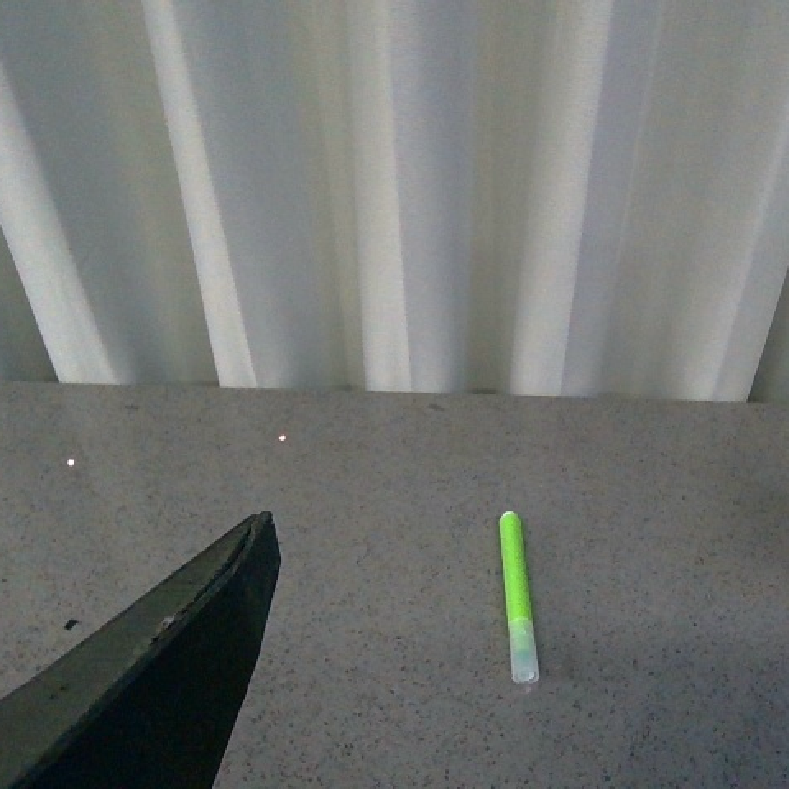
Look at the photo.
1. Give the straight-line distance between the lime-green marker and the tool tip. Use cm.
35 cm
